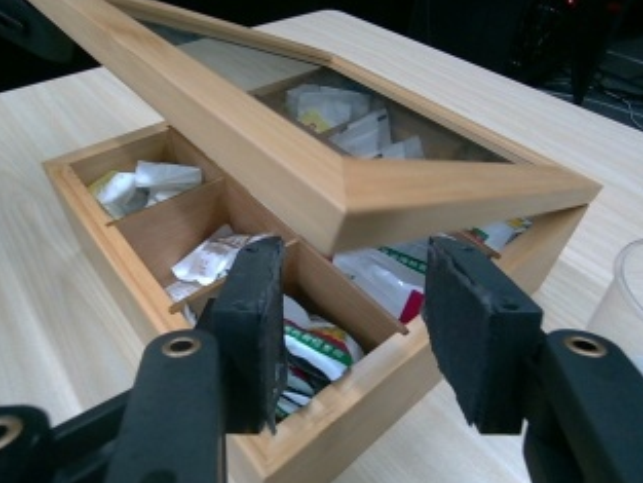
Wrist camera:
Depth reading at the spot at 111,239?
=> Close to 21.9 centimeters.
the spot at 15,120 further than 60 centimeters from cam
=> No
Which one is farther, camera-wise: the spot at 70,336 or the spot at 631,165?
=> It's the spot at 631,165.
